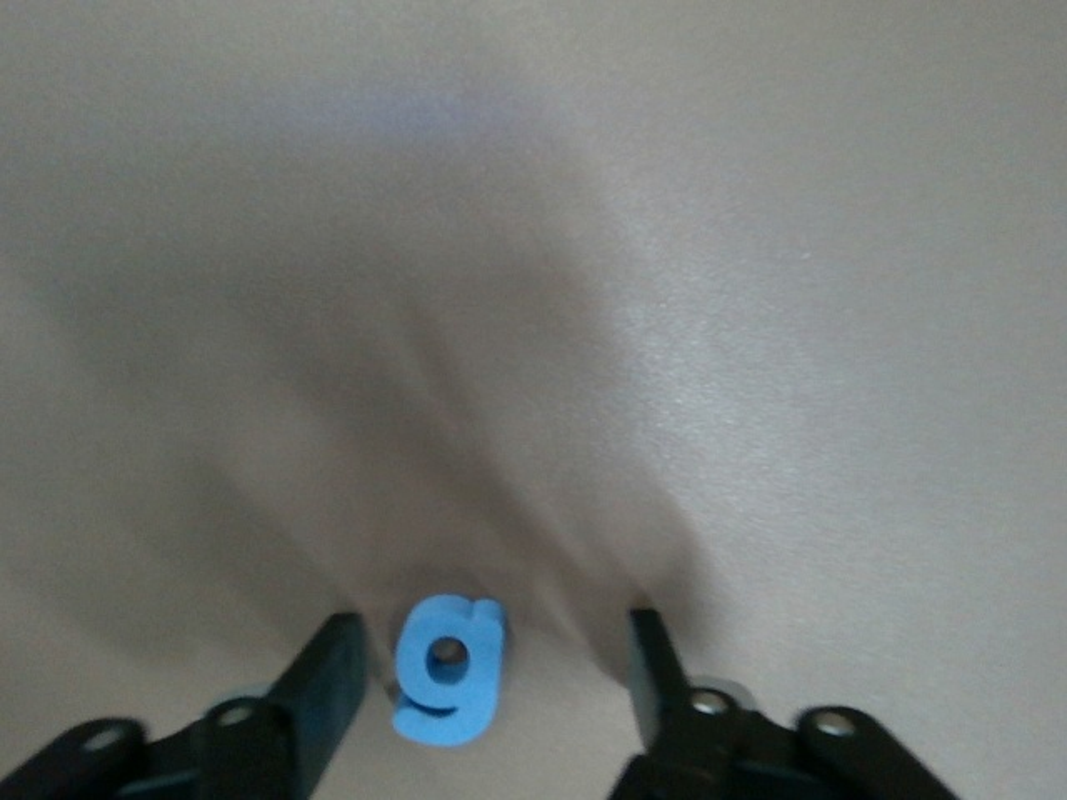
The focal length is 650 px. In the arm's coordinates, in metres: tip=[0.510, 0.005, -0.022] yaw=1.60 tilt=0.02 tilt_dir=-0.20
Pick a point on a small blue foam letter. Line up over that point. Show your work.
Small blue foam letter: pixel (450, 649)
Where the gripper would land: (494, 637)
Error right in the picture ≈ -0.009 m
Error up in the picture ≈ 0.005 m
Picture right, in the arm's axes = (cos(yaw), sin(yaw)) = (cos(1.60), sin(1.60)) = (-0.029, 1.000)
Picture up, in the arm's axes = (-sin(yaw), cos(yaw)) = (-1.000, -0.029)
Move = error right × picture right + error up × picture up = -0.009 × (-0.029, 1.000) + 0.005 × (-1.000, -0.029) = (-0.005, -0.009) m
Target = tip + move = (0.510, 0.005) + (-0.005, -0.009) = (0.505, -0.004) m
Length of the move = √((-0.005)² + (-0.009)²) = 0.010 m
Lined up before moving (within 0.02 m)? 0.010 < 0.02, so yes
